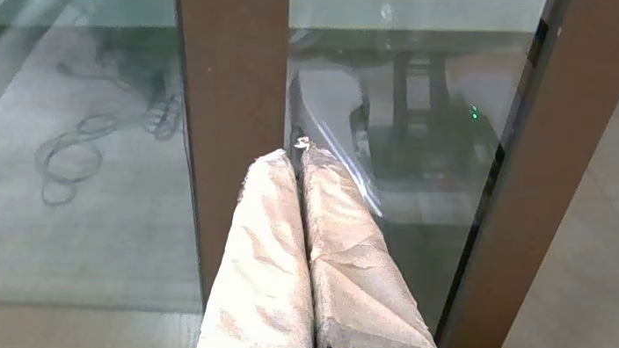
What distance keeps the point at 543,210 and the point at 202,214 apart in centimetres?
36.9

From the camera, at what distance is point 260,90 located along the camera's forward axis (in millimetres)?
443

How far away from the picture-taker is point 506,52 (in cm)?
50.4

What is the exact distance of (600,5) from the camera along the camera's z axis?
48.8cm

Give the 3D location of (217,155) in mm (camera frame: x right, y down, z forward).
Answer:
(-79, -16, 479)

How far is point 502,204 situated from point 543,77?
156 millimetres

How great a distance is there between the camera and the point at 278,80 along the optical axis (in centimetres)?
43.9

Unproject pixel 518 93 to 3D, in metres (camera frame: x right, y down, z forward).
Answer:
(0.183, -0.071, 0.539)

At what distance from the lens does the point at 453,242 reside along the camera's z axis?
0.671 m

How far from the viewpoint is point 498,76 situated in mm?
522

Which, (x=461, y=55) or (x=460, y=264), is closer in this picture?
(x=461, y=55)

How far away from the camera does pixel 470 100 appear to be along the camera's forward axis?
21.05 inches

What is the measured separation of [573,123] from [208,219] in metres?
0.355

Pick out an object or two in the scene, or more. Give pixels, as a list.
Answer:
- glass (438, 95)
- cable coil (76, 156)

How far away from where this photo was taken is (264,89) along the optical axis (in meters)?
0.442

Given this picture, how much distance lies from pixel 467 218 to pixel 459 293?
13.6cm
